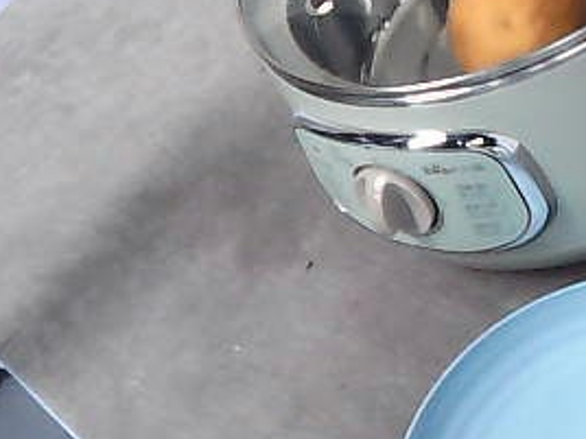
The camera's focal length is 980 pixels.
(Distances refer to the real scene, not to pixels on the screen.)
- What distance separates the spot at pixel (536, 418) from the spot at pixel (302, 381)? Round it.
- about 13 cm
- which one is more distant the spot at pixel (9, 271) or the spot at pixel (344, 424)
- the spot at pixel (9, 271)
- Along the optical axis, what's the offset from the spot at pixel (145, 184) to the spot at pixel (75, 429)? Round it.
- about -10 cm
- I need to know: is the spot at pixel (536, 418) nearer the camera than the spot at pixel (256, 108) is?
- yes
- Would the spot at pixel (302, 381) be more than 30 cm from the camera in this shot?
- yes
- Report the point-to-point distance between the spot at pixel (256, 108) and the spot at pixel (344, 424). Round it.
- about 25 cm
